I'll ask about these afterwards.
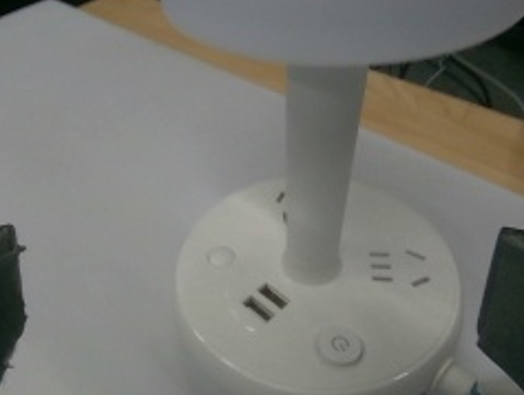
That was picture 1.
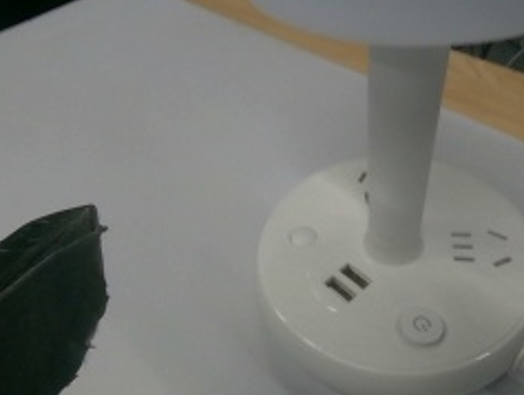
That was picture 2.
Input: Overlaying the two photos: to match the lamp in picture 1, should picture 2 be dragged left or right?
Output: Left.
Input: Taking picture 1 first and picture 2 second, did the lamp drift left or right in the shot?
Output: Right.
